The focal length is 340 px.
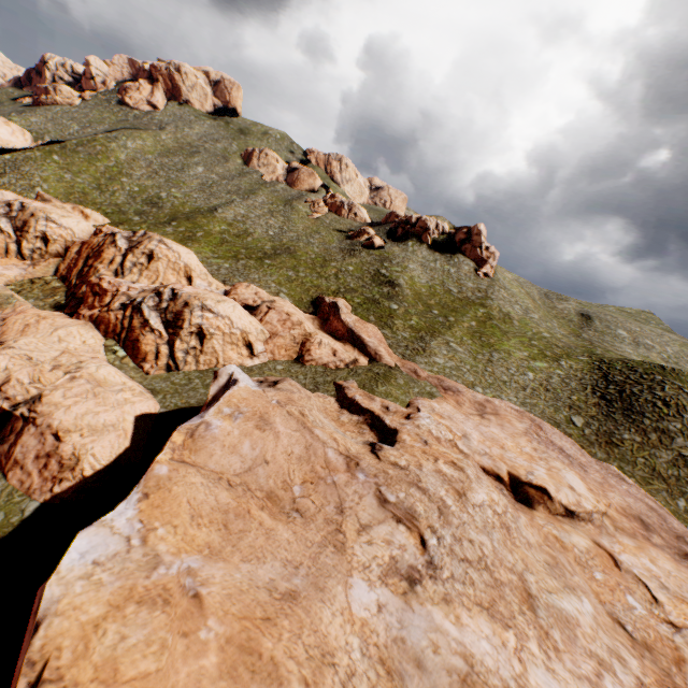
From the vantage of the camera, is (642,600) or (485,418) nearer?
(642,600)

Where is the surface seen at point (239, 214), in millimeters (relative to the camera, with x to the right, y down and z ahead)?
(-22280, -27536, 73125)

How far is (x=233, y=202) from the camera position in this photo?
7694cm

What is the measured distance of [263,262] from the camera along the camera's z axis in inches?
2293

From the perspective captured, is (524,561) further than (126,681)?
Yes

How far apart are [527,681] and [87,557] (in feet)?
52.2

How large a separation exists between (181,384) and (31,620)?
22787mm

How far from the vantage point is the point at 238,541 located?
14.1 metres

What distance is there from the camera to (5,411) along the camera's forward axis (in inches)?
910

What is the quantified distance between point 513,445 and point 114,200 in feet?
262

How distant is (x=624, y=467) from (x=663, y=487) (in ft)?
9.81

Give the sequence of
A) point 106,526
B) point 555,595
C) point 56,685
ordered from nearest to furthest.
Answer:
point 56,685 < point 106,526 < point 555,595

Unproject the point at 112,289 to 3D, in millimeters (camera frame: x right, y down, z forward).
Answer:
(-24160, -5662, 35875)

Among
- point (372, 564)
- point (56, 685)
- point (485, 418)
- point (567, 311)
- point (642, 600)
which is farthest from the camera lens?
point (567, 311)

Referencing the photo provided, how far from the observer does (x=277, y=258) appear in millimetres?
61031

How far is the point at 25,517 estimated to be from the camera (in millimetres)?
19391

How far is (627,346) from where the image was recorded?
202 ft

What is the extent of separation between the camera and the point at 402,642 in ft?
39.6

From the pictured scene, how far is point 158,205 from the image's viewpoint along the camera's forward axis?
6881cm

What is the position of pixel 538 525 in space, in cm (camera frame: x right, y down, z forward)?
(1186, 1107, 2103)

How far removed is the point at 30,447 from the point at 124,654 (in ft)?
61.9

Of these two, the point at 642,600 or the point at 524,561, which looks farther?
the point at 642,600

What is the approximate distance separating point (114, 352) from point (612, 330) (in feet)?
266
